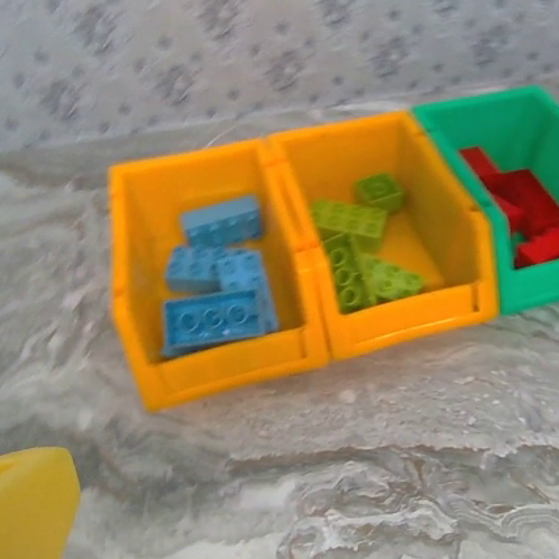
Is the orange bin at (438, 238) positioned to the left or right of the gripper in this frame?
Right
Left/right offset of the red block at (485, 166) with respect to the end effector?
Right by 13.8 cm
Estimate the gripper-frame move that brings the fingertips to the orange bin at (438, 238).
Right by 8.7 cm; down by 6.5 cm; forward by 30.3 cm
